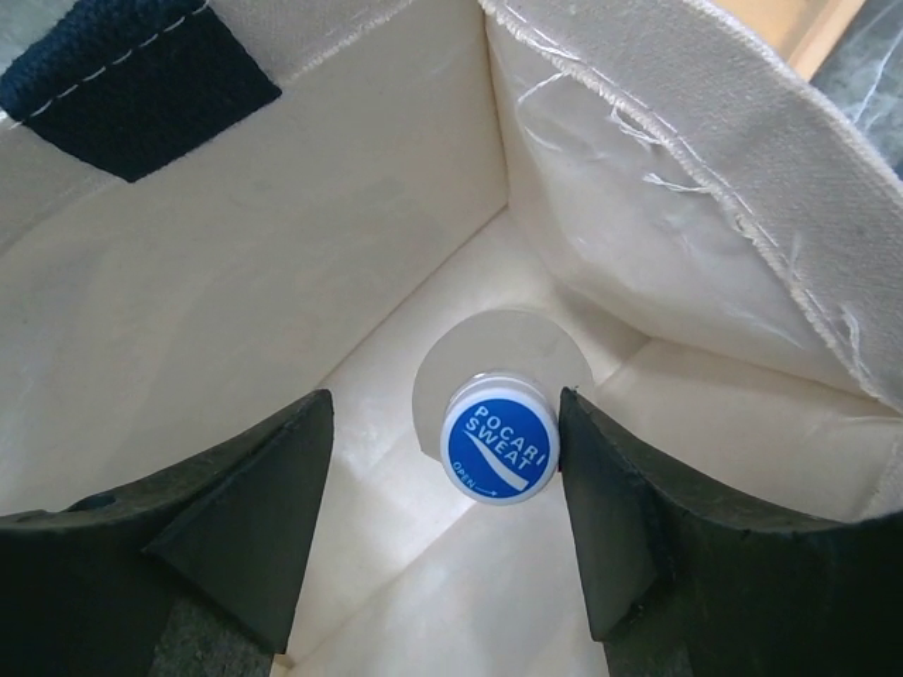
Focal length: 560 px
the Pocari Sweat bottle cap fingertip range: 2.2cm
